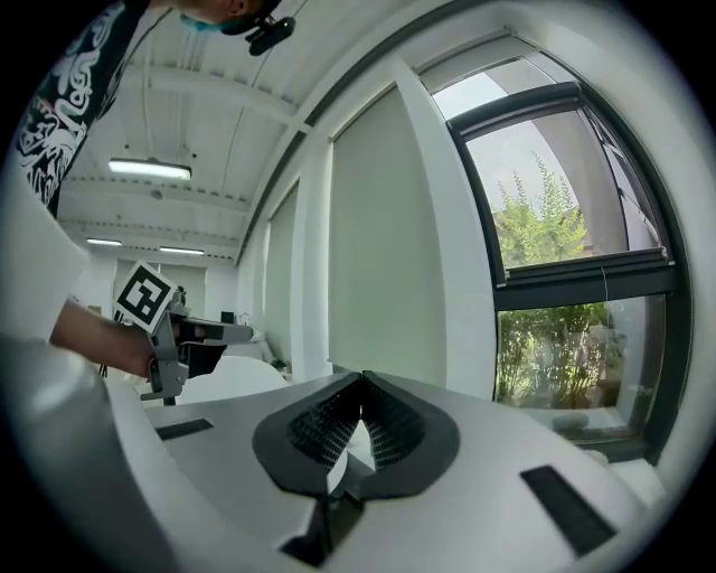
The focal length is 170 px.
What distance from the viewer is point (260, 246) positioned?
2297mm

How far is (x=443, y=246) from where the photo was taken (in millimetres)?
512

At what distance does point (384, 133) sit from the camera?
31.68 inches

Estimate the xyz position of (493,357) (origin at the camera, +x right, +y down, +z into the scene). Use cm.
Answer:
(39.7, 21.2, 40.2)

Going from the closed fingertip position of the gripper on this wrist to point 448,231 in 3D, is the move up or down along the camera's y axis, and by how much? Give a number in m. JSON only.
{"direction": "up", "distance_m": 0.234}

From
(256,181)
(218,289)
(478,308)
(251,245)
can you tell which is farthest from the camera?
(218,289)

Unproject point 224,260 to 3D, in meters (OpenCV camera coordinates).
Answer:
(-3.498, -0.672, 3.649)

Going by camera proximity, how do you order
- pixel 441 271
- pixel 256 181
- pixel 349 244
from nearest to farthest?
pixel 441 271
pixel 349 244
pixel 256 181

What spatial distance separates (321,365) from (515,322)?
1053 mm

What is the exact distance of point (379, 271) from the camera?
0.79 meters

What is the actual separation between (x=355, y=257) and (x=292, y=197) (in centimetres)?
133.6

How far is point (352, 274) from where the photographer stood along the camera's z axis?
924 mm

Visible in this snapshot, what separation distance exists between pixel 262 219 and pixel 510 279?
9.527ft

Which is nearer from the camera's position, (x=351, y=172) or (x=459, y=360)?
(x=459, y=360)

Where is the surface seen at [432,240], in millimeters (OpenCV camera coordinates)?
(279, -178, 610)

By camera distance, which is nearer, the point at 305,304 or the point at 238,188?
the point at 305,304

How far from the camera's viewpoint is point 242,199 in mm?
2149

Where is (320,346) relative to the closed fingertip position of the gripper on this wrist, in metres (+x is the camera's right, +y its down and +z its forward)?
(-0.251, 0.341, 0.947)

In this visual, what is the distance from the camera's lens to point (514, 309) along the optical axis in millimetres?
394

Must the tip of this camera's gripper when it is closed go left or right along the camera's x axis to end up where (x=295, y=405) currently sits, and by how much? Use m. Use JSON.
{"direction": "left", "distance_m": 0.021}

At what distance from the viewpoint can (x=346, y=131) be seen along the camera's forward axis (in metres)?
1.09

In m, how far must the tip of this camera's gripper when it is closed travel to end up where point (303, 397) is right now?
0.04

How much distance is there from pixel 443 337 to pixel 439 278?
0.707ft

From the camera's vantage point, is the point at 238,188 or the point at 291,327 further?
the point at 238,188

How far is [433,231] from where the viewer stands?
0.61m

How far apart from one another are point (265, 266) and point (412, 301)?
2.27 metres

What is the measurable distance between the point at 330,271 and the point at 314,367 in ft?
2.09
